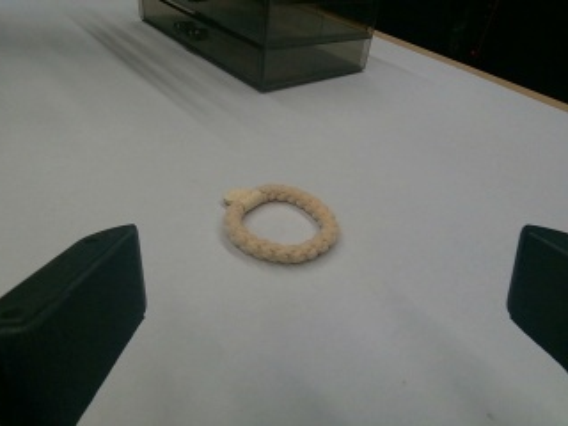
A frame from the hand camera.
Q: Depth check: which is nearer the camera, point x=116, y=247 or point x=109, y=41?
A: point x=116, y=247
Q: Guess how far point x=490, y=61 is from the lens.
A: about 181.2 cm
Q: Could you estimate how far point x=444, y=100 is from the camera?
A: about 35.9 cm
Q: From this vantage point, how far off is point x=382, y=348?
A: about 14.3 cm
Q: Checking: how far is point x=446, y=224 from my camera right now?
A: about 20.8 cm
Q: How far is point x=96, y=347 from me, looking through this camera?
A: about 6.7 cm
